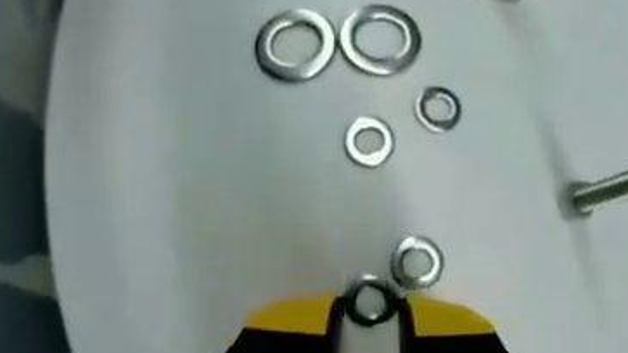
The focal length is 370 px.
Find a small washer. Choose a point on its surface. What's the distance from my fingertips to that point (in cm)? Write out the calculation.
Where the fingertips would meet: at (369, 304), depth ≈ 12.5 cm
Small washer: at (369, 160), depth ≈ 13.6 cm
Forward = object depth − fingertip depth = 13.6 − 12.5 = 1.1 cm
Right of the fingertips ≈ 0.0 cm
Down from the fingertips ≈ -5.3 cm
Straight-line distance = √(forward² + right² + down²) = √(1.1² + 0.0² + (-5.3)²) = 5.4 cm
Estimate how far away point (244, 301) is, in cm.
12.0
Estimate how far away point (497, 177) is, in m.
0.134
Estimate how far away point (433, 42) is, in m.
0.152
